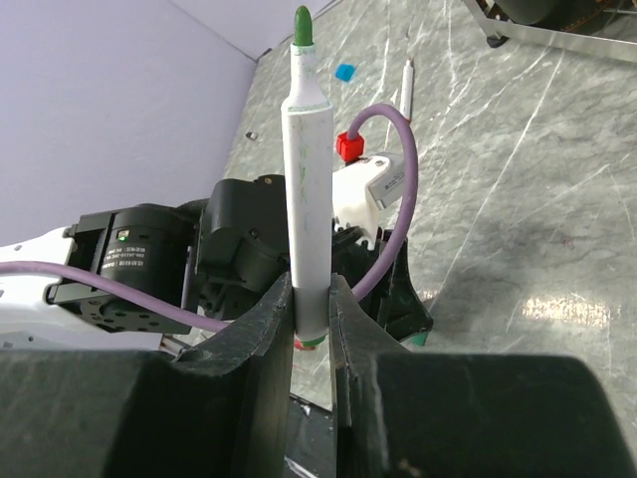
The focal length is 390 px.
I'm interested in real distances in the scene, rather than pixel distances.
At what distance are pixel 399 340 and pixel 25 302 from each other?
284 mm

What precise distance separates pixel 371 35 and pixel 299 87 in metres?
0.624

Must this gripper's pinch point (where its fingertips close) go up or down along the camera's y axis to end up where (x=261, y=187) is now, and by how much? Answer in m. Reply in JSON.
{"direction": "up", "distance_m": 0.047}

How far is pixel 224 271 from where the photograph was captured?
23.3 cm

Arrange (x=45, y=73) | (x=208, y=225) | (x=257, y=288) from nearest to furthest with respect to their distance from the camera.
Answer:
(x=208, y=225) → (x=257, y=288) → (x=45, y=73)

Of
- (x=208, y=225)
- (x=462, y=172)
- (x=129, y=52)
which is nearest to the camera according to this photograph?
(x=208, y=225)

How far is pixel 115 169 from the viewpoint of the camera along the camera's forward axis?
2.618ft

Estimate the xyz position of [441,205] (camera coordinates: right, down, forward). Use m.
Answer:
(0.125, -0.034, 0.424)

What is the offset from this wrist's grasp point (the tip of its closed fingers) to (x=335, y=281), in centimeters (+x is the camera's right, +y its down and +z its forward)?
(0.9, -0.3, -1.4)

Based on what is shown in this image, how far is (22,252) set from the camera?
25.8 centimetres

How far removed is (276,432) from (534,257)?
311mm

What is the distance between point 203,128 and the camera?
925mm

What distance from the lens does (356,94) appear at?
614 mm

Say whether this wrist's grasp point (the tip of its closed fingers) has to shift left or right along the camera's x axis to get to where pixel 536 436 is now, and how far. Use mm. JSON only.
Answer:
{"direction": "right", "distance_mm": 21}

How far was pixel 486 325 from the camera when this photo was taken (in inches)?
13.61

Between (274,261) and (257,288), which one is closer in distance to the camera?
(274,261)

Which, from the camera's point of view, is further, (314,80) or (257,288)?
(257,288)

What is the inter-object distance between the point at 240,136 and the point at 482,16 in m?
0.620

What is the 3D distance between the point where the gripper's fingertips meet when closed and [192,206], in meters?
0.144

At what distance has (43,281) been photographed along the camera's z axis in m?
0.241

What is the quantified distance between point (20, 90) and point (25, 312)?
2.186 feet

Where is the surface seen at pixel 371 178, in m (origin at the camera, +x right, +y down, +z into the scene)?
(0.033, -0.042, 0.282)

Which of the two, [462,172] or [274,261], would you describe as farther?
[462,172]

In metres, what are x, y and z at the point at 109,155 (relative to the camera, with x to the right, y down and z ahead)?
(-0.441, -0.166, 0.791)

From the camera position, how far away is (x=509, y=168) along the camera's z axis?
37.9 centimetres

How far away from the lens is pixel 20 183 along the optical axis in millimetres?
694

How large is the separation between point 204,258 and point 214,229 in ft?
0.086
